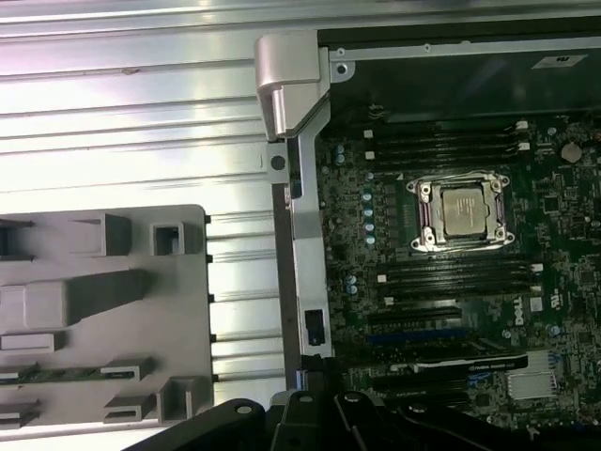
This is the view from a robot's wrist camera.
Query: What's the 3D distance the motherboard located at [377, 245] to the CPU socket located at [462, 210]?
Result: 8.8 cm
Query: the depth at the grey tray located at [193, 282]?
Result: 36.7 cm
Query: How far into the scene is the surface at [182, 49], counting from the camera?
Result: 38.0 cm
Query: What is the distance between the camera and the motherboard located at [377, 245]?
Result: 35.8 cm
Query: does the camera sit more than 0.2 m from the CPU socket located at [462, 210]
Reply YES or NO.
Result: YES
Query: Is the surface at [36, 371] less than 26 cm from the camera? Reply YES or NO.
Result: NO
